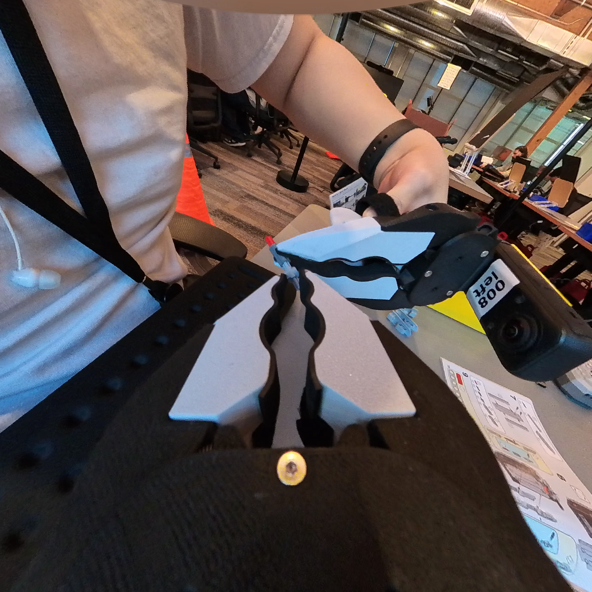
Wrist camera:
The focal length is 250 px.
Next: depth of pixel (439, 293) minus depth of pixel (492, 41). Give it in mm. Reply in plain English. Just about -4623 mm.
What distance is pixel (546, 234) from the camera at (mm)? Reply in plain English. Maybe 3212 mm.
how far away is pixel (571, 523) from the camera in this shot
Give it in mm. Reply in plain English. It's about 197 mm away.
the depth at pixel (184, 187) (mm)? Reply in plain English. About 1219 mm.
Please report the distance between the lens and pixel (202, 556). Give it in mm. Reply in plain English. About 40 mm.
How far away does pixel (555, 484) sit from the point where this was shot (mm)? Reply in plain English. Roughly 224 mm from the viewpoint.
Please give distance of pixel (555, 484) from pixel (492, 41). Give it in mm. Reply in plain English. Approximately 7762 mm.
